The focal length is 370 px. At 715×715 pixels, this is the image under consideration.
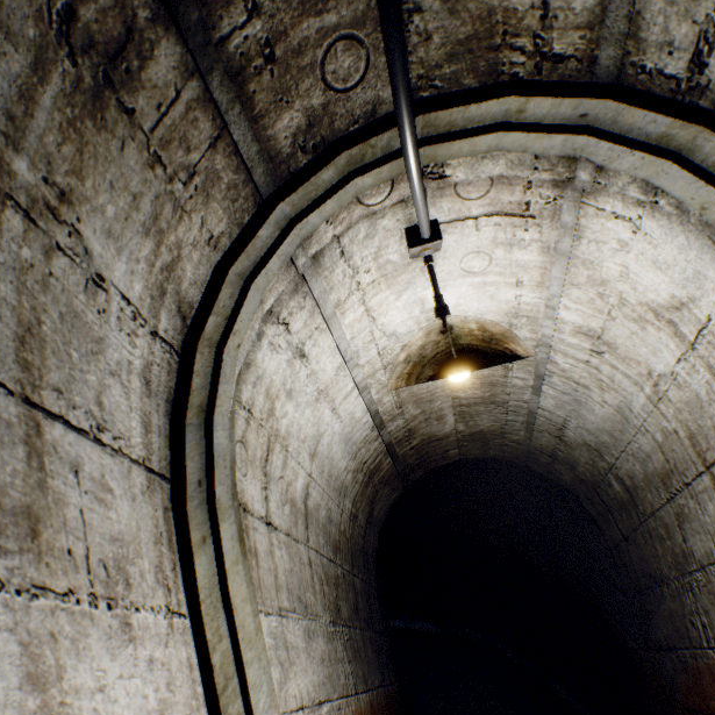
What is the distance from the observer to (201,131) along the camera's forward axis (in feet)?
2.71

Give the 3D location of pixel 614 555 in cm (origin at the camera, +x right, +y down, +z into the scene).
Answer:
(175, 135, 252)

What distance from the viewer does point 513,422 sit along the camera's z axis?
88.9 inches

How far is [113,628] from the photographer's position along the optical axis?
2.37 feet

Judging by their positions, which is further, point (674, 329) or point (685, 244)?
point (674, 329)

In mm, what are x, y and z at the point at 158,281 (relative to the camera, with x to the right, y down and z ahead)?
(-476, -180, 892)

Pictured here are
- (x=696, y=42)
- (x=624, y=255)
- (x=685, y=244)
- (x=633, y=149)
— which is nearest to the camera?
(x=696, y=42)

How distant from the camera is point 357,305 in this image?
1421mm

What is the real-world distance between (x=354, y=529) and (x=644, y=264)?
2009 millimetres

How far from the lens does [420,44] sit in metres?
0.86

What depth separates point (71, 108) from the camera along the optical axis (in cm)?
67

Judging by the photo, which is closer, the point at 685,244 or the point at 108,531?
the point at 108,531

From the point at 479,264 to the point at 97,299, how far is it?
3.89 feet

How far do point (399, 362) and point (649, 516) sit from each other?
5.91 feet

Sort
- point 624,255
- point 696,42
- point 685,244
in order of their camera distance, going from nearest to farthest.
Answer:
point 696,42 < point 685,244 < point 624,255

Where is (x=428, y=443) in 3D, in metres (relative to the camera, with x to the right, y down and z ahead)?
(0.47, 0.57, 2.45)

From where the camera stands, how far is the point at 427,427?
2.29 meters

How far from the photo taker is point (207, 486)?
1.02m

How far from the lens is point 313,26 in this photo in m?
0.80

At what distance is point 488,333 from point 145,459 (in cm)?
95

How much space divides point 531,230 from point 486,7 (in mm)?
628

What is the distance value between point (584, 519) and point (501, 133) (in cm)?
287
